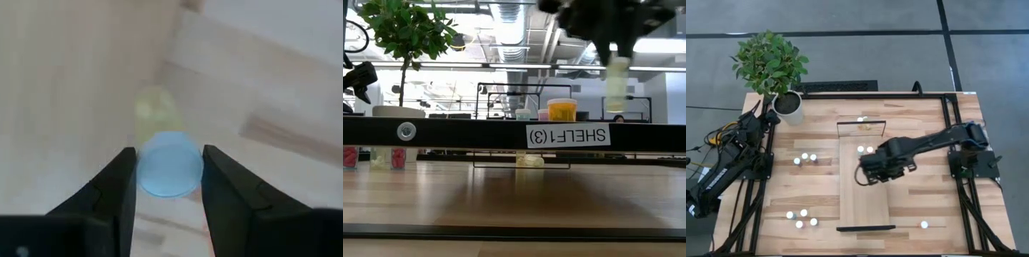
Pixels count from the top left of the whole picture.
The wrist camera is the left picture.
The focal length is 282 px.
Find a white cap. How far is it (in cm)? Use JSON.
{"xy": [169, 170], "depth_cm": 9.9}
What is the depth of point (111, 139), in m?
0.21
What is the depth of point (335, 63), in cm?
23.3
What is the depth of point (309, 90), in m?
0.24
